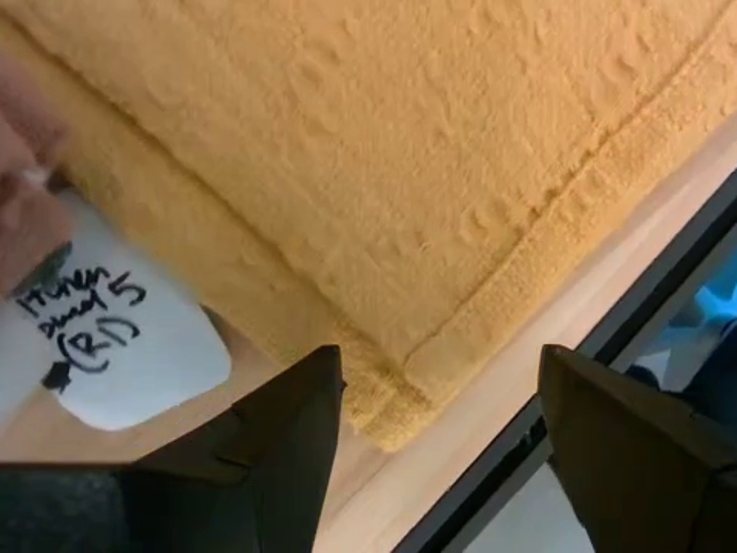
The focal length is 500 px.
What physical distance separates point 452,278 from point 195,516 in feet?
0.28

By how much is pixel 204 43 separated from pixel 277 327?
0.06m

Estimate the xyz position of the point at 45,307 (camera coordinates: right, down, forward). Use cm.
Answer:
(-6.4, 0.6, 9.9)

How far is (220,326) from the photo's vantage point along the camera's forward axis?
112 millimetres

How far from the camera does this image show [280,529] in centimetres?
6.7

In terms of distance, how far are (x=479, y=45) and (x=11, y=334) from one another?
0.344ft

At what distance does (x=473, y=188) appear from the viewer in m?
0.11

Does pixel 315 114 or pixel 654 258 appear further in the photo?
pixel 654 258

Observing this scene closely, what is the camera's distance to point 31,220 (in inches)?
2.94

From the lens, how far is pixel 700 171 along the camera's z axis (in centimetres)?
12.6

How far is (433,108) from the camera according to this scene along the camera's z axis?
4.24 inches

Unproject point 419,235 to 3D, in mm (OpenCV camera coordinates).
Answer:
(12, -9, 114)

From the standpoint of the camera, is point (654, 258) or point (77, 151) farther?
point (654, 258)

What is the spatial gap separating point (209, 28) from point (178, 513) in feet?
0.28

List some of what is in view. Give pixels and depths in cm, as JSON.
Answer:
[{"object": "white handwritten label", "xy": [115, 332], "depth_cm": 10.5}]

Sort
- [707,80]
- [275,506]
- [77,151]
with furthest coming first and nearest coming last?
[707,80], [77,151], [275,506]

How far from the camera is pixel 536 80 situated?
0.11m

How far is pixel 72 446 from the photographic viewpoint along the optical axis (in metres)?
0.11
